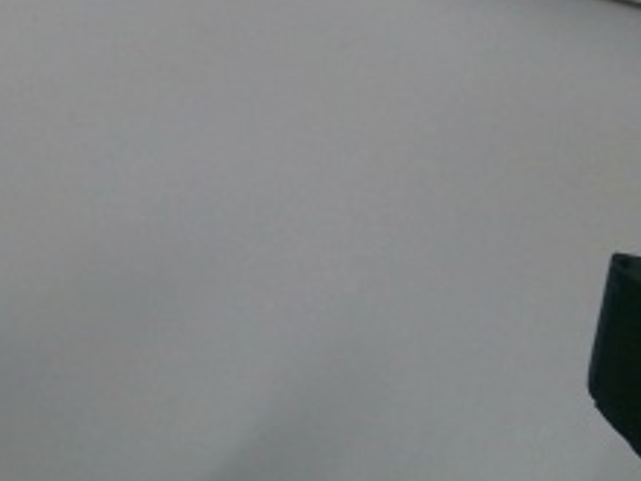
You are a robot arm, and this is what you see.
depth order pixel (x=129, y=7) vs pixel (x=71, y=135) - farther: Pixel (x=129, y=7).
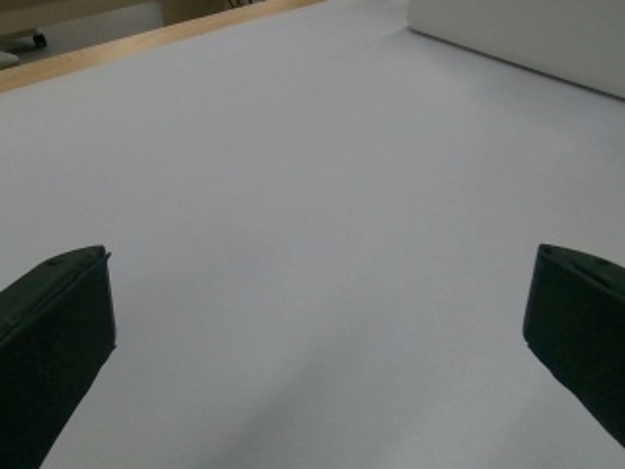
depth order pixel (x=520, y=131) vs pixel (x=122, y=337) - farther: Pixel (x=520, y=131).
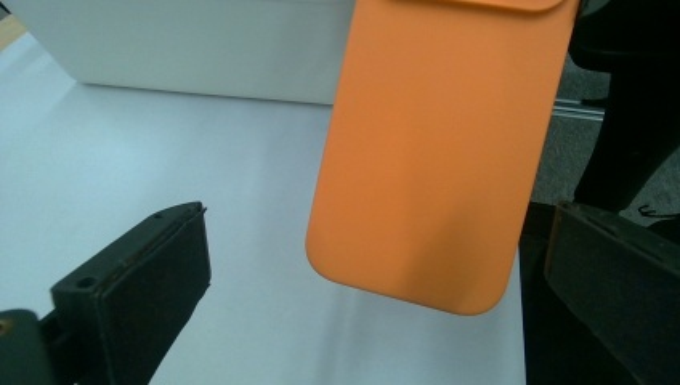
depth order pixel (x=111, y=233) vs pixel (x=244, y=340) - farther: Pixel (x=111, y=233).
